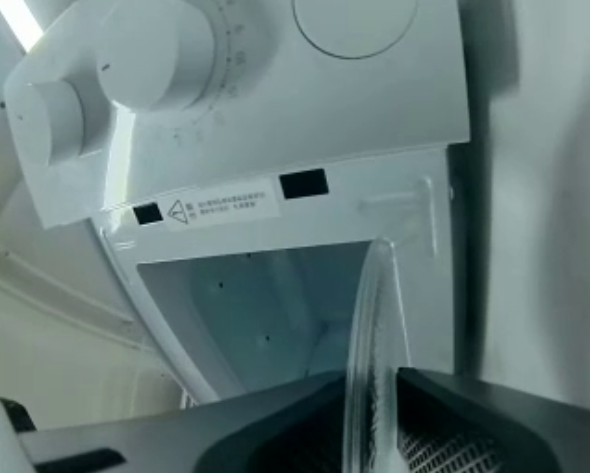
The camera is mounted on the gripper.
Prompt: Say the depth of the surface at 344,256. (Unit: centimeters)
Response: Depth: 43.8 centimeters.

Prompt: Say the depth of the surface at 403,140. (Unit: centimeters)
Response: Depth: 7.5 centimeters.

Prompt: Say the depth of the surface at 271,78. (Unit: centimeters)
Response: Depth: 8.0 centimeters.

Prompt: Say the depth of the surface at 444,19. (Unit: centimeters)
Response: Depth: 5.6 centimeters.

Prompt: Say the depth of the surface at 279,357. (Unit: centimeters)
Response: Depth: 38.7 centimeters.

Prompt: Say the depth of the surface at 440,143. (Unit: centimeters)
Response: Depth: 7.2 centimeters.

